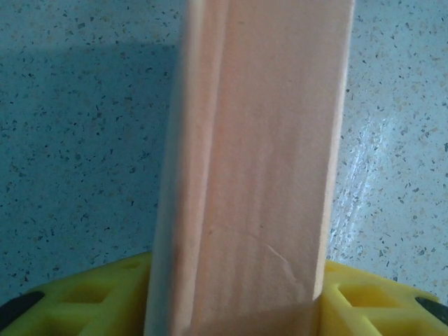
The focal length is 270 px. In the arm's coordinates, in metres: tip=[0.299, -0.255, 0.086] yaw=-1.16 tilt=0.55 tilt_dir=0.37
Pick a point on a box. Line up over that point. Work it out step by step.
Box: pixel (259, 176)
Where the gripper would land: (227, 267)
Error right in the picture ≈ 0.007 m
Error up in the picture ≈ 0.030 m
Picture right, in the arm's axes = (cos(yaw), sin(yaw)) = (cos(-1.16), sin(-1.16)) = (0.399, -0.917)
Picture up, in the arm's axes = (-sin(yaw), cos(yaw)) = (0.917, 0.399)
Move = error right × picture right + error up × picture up = 0.007 × (0.399, -0.917) + 0.030 × (0.917, 0.399) = (0.030, 0.006) m
Target = tip + move = (0.299, -0.255) + (0.030, 0.006) = (0.329, -0.249) m
Distance to move = √(0.030² + 0.006²) = 0.031 m
Lined up before moving (within 0.02 m)? 0.031 ≥ 0.02, so no
